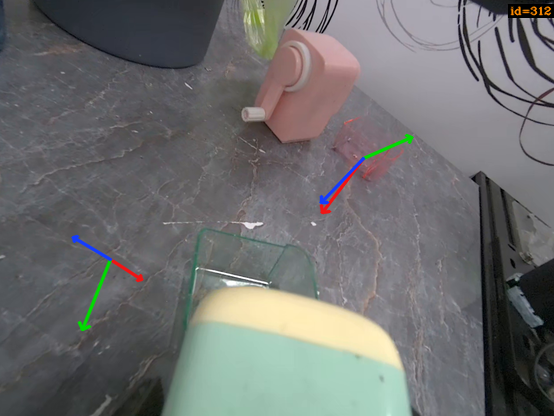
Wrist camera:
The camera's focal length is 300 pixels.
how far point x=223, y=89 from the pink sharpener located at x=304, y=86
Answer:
9.2 cm.
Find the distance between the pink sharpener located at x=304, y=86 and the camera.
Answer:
25.3 cm.
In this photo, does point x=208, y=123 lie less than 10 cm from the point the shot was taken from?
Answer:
No.
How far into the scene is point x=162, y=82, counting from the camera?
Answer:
25.7 cm.
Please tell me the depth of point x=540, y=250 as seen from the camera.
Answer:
40.9 cm.
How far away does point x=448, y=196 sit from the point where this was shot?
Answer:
40.0 cm.
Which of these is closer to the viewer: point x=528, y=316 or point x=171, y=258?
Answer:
Point x=171, y=258.
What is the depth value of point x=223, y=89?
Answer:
30.2 cm.
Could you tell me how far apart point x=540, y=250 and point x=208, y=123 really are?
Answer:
45.1 cm.
